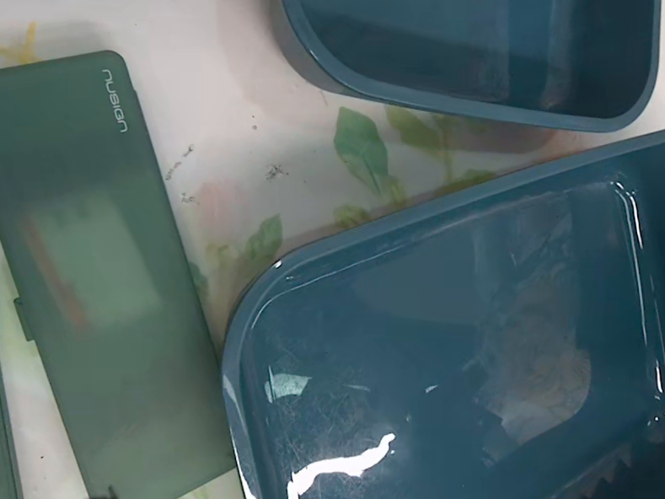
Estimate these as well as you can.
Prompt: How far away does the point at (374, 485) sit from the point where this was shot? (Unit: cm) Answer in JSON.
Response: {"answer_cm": 34.7}

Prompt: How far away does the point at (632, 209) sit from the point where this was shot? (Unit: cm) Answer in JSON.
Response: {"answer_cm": 41.4}

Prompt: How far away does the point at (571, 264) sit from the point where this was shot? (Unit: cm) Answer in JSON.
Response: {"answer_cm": 39.6}

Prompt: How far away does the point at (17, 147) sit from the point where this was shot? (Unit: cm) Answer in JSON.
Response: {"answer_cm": 25.2}

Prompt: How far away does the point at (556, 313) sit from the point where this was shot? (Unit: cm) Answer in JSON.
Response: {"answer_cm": 39.3}

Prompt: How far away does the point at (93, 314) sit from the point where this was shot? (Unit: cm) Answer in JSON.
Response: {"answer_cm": 26.6}

